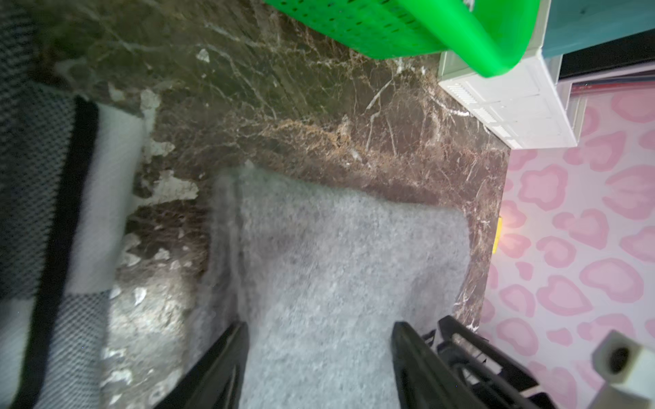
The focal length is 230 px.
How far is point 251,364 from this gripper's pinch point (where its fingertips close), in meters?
0.097

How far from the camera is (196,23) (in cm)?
12.5

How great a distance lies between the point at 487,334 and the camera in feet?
1.901

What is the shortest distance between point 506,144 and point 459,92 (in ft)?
0.912

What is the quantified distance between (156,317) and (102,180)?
7.4 cm

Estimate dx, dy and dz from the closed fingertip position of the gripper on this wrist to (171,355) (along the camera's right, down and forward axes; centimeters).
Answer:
(-8.9, 3.4, 4.0)

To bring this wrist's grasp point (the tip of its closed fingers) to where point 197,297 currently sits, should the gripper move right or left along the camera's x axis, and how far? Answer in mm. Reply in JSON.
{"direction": "left", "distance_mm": 76}

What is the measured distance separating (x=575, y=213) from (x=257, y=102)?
0.658 m

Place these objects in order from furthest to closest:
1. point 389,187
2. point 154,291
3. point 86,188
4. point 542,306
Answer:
point 542,306 → point 389,187 → point 154,291 → point 86,188

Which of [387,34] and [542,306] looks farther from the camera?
[542,306]

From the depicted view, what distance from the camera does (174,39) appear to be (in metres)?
0.120

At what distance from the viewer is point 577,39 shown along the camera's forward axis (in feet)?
0.613

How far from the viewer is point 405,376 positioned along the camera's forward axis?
8.6 centimetres

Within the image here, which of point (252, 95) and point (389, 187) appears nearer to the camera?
point (252, 95)

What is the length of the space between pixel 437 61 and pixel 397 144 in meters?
0.118

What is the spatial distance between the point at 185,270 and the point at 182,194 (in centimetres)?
4.2

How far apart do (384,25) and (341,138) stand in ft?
0.265

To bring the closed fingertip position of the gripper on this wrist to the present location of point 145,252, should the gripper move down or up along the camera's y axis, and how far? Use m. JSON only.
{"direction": "up", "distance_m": 0.026}

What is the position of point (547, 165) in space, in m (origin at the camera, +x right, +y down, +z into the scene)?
(0.503, -0.080, 0.508)

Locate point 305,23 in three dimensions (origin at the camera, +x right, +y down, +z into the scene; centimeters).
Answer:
(-1.1, -11.6, 15.7)

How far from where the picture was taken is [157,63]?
0.384 feet

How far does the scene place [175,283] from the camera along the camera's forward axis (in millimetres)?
133

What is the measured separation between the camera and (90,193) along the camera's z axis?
0.104 meters

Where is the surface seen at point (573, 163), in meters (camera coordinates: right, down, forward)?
(0.528, -0.079, 0.476)

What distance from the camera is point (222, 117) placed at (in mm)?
139

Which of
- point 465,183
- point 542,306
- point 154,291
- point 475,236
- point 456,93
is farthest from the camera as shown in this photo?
point 542,306

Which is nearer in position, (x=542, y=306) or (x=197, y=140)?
(x=197, y=140)
